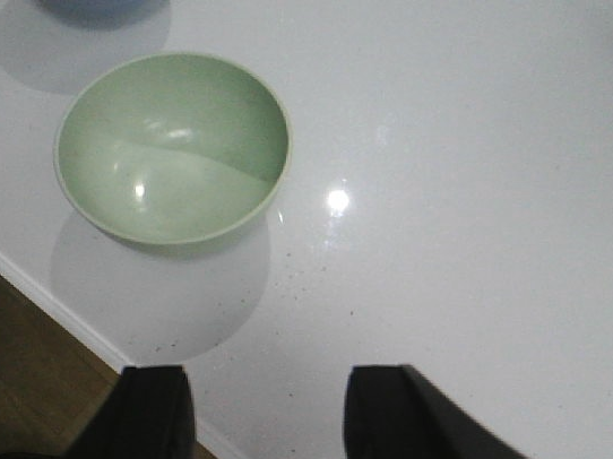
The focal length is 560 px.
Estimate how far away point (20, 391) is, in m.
1.148
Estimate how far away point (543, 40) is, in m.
0.440
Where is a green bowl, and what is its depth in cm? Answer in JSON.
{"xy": [172, 146], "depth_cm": 36.3}
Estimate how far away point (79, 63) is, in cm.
42.1
